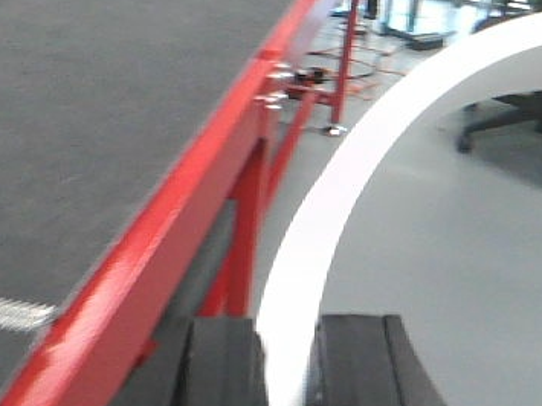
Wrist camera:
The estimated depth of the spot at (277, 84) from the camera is 105 cm.
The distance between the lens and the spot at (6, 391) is 41 cm.
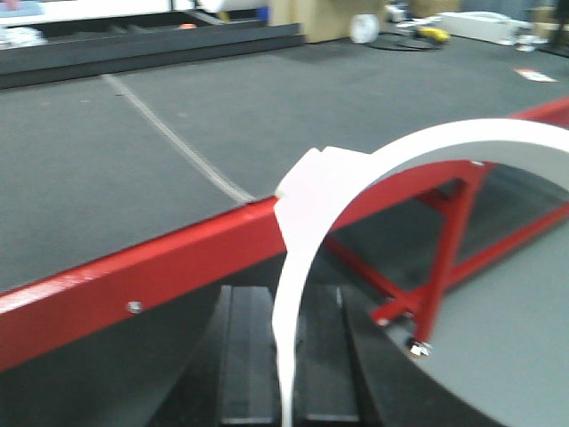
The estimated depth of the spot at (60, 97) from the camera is 113 cm.
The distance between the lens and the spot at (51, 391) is 127 cm.
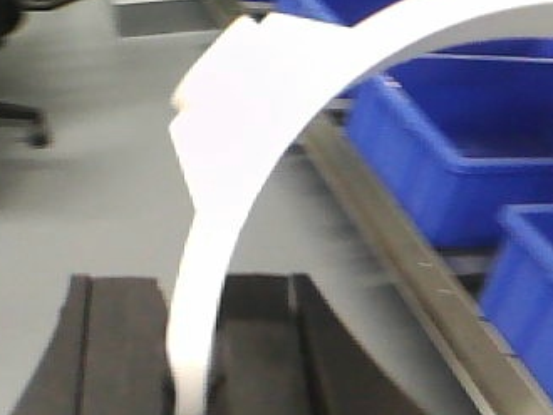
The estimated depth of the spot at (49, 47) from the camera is 239 cm.
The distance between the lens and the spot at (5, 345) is 149 cm.
